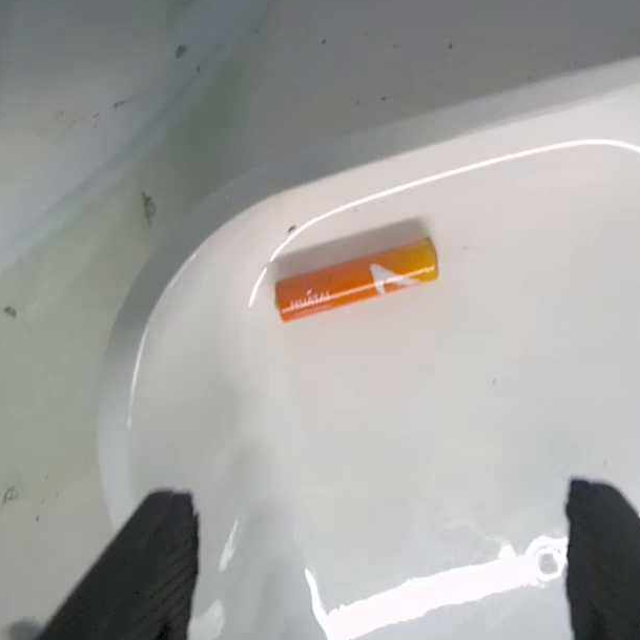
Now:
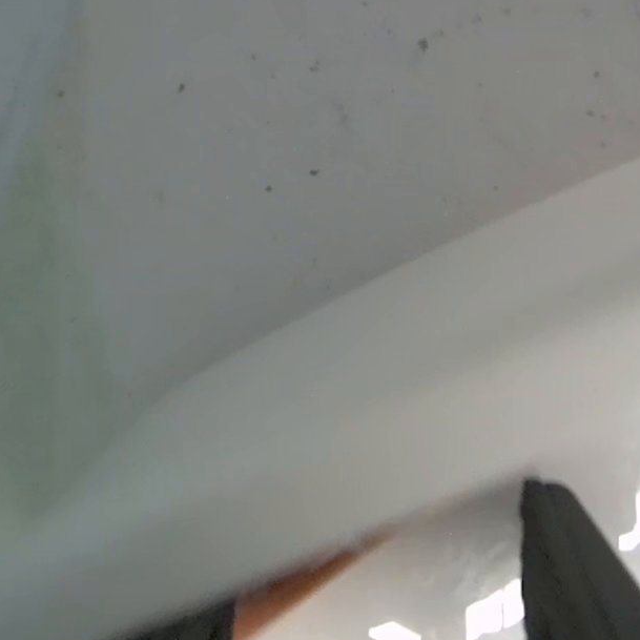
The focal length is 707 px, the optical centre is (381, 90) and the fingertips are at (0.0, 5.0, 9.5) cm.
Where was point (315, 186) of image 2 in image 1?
[384, 105]
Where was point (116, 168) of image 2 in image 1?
[278, 75]
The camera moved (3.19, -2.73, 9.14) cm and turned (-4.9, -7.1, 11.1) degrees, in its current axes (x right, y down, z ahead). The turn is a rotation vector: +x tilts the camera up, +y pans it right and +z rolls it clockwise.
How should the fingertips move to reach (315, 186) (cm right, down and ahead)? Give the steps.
Match in image 1: (384, 105)
Lens distortion: small
With the camera's turn undone = (384, 105) rotated by (4.9, 7.1, -11.1) degrees = (469, 35)
Disparity in x = 469 - 315 = 154 px
Pixels from centre = 469 - 381 = 88 px
Depth = (focal length × move right - pixels from centre × move ahead) / disparity = (707 × 3.19 - 88 × 9.14) / 154 = (2255.33 - 804.32) / 154 = 1451.01 / 154 = 9.4 cm
Right of the camera = (x - centre x) × depth / focal length = (315 - 381) × 9.4 / 707 = -0.9 cm
Down from the camera = (y - centre y) × depth / focal length = (186 - 90) × 9.4 / 707 = 1.3 cm
From the fingertips = (right, down, depth) - fingertips = (-0.9, 1.3, 9.4) - (0.0, 5.0, 9.5) = (-0.9, -3.7, -0.1) cm
Is that point where the fingertips would close? no
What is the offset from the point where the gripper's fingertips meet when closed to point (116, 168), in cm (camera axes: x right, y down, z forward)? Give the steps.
Match in image 1: (278, 75)
Lens distortion: small
With the camera's turn undone = (278, 75) rotated by (4.9, 7.1, -11.1) degrees = (359, 27)
Disparity in x = 359 - 116 = 243 px
Pixels from centre = 359 - 381 = -22 px
Depth = (focal length × move right - pixels from centre × move ahead) / disparity = (707 × 3.19 - (-22) × 9.14) / 243 = (2255.33 - (-201.08)) / 243 = 2456.41 / 243 = 10.1 cm
Right of the camera = (x - centre x) × depth / focal length = (116 - 381) × 10.1 / 707 = -3.8 cm
Down from the camera = (y - centre y) × depth / focal length = (168 - 90) × 10.1 / 707 = 1.1 cm
From the fingertips = (right, down, depth) - fingertips = (-3.8, 1.1, 10.1) - (0.0, 5.0, 9.5) = (-3.8, -3.9, 0.6) cm
Is that point where the fingertips would close? no
